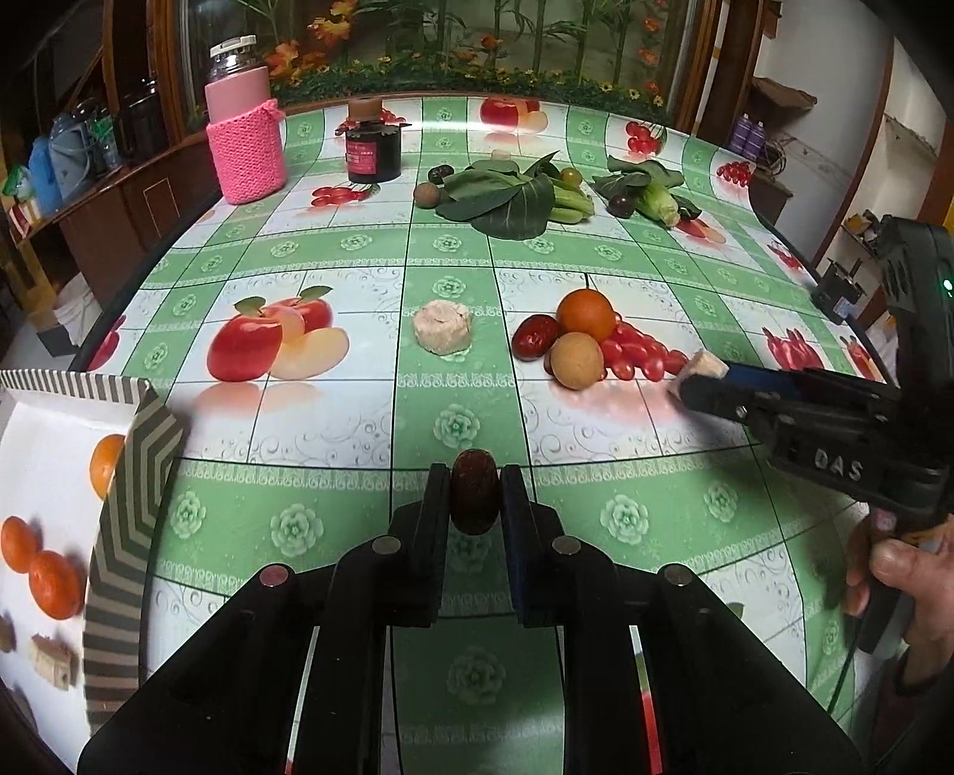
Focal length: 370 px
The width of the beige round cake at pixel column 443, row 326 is 0.03 meters.
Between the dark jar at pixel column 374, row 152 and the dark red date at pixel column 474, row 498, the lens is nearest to the dark red date.
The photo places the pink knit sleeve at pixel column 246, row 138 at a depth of 0.24 meters.
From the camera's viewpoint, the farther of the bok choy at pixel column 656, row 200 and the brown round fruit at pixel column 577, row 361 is the bok choy.
